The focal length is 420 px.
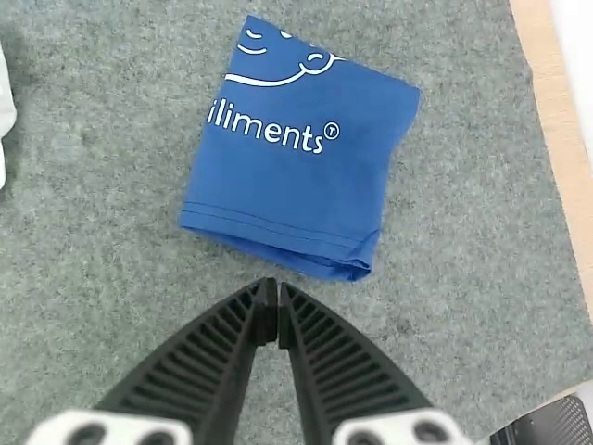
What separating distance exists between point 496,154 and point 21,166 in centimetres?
36.2

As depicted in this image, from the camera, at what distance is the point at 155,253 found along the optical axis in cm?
28.2

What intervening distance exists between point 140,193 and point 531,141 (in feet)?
1.096

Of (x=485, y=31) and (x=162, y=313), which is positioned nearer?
(x=162, y=313)

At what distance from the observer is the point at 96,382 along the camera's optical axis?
0.262 metres

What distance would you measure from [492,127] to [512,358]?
0.197 meters

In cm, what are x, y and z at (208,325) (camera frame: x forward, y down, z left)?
(10.7, 2.6, 2.5)

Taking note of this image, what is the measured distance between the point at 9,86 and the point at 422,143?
300 millimetres

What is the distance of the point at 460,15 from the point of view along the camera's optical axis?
0.372 metres

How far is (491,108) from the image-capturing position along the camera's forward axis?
0.370 metres

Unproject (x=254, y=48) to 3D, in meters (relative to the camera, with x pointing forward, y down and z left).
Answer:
(0.290, -0.120, 0.035)

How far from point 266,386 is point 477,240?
206 mm

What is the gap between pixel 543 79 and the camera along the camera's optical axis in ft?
1.290

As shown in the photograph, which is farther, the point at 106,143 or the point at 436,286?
the point at 436,286

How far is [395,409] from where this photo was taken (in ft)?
0.270

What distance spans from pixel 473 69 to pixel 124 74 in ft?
0.935

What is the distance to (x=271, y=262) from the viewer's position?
11.61 inches

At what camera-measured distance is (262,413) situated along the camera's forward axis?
0.278 meters

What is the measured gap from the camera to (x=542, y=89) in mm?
392

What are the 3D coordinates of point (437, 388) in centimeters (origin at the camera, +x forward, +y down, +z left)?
(32.0, 12.7, -10.1)

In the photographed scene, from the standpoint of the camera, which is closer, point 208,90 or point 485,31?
point 208,90
